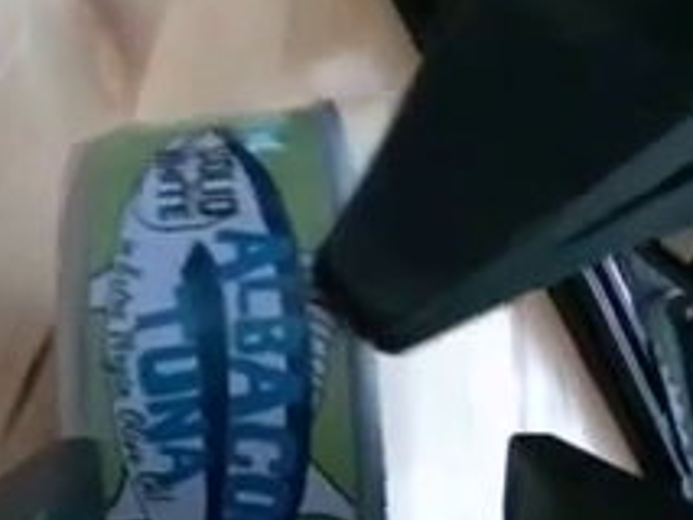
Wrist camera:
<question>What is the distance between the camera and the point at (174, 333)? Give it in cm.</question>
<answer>I'd say 11.0 cm.</answer>
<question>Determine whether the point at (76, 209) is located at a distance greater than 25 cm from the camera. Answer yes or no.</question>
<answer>no</answer>
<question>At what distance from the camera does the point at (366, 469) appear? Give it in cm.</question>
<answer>About 10.9 cm from the camera.</answer>
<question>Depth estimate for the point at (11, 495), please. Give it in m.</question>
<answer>About 0.086 m from the camera.</answer>
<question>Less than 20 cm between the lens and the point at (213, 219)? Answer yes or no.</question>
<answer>yes</answer>
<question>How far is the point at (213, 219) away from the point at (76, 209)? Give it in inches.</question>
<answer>Around 0.7 in.</answer>
